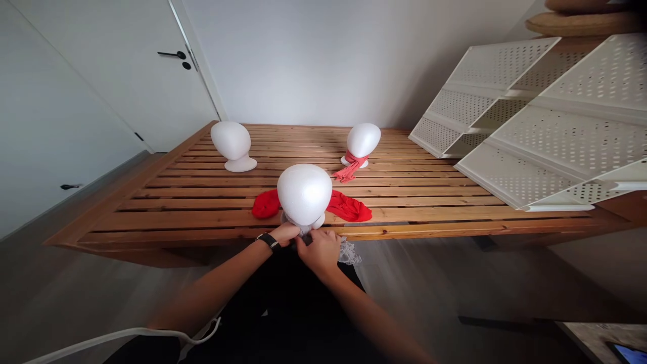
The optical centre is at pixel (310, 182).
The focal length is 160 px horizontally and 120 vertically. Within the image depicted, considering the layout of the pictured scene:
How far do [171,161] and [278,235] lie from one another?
2.896 feet

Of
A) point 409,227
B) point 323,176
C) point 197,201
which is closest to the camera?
point 323,176

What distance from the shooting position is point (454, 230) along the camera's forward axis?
2.004ft

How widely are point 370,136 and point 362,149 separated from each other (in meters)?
0.082

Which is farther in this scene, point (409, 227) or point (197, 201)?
point (197, 201)

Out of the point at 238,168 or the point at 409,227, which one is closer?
the point at 409,227

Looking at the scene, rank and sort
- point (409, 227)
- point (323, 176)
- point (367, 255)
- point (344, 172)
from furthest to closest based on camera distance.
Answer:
point (367, 255)
point (344, 172)
point (409, 227)
point (323, 176)

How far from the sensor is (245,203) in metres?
0.646

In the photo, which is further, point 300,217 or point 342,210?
point 342,210

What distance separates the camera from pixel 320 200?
1.407 ft

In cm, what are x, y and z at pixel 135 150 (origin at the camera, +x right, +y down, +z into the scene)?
(-178.9, -43.8, 160.2)

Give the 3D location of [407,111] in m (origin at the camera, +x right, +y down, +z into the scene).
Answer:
(0.939, -0.912, 1.516)

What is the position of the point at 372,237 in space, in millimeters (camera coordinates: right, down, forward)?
(232, 275, 588)

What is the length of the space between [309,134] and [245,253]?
1.133m

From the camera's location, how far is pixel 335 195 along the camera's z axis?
0.683 meters

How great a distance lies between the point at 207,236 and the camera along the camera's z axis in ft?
1.728

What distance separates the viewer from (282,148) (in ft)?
3.316

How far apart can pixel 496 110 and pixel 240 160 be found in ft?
5.154

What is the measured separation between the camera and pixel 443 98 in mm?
990

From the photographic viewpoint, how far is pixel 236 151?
2.288 ft

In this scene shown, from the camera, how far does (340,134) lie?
4.198 feet

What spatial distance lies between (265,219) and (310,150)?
667mm

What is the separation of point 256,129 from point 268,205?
3.081 ft
